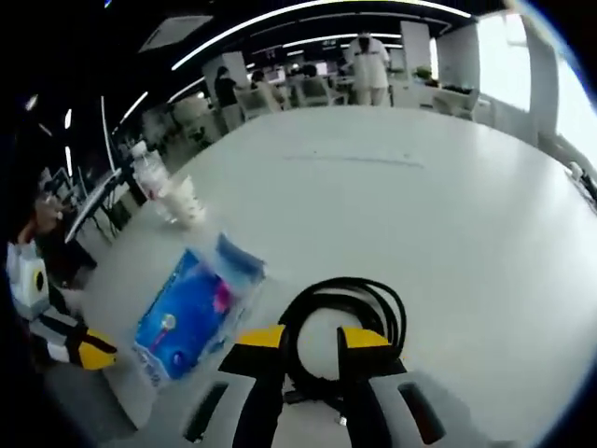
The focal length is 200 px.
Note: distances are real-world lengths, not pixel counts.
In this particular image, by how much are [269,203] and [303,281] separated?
0.502 feet

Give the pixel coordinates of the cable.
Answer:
(358, 303)

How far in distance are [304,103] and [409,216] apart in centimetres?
267.5

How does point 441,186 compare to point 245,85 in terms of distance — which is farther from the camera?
point 245,85

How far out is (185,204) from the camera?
0.27 metres

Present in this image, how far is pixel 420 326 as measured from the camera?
0.468 feet

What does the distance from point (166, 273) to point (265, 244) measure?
16.7cm

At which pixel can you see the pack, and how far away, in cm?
(192,308), 17.2 cm

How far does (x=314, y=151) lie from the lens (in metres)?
0.42

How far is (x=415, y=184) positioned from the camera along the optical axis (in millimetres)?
282

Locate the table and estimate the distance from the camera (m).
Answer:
[373,187], 0.291 m

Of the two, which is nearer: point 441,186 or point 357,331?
point 357,331

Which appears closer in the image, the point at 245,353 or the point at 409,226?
the point at 245,353

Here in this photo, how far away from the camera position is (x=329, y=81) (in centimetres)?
214.2

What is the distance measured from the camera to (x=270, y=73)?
7.867 ft

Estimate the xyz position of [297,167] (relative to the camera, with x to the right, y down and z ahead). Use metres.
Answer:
(-0.021, -0.131, 0.377)

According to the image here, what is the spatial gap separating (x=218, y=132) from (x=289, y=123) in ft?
10.95

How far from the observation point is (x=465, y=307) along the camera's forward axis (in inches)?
5.46

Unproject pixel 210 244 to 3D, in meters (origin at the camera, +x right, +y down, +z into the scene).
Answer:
(-0.143, 0.015, 0.266)

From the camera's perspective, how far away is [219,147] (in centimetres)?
63.7
